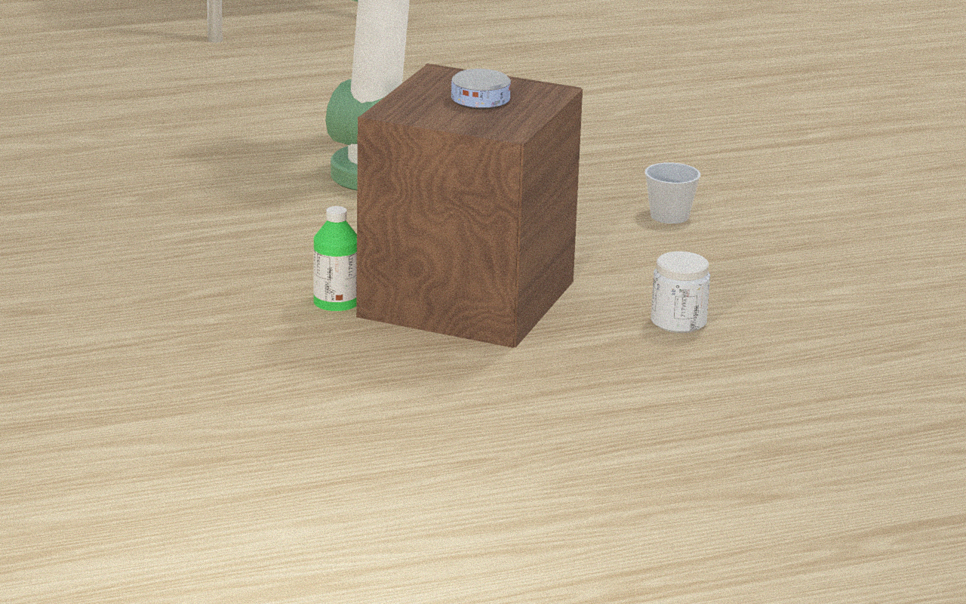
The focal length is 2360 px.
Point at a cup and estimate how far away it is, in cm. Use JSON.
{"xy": [671, 191], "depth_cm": 379.9}
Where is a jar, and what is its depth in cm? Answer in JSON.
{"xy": [680, 292], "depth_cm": 342.8}
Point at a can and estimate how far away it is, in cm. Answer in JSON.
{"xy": [481, 89], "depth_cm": 337.5}
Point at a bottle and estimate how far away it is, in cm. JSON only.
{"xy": [335, 263], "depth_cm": 346.3}
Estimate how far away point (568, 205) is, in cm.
352.1
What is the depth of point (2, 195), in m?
3.86
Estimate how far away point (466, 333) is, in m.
3.42
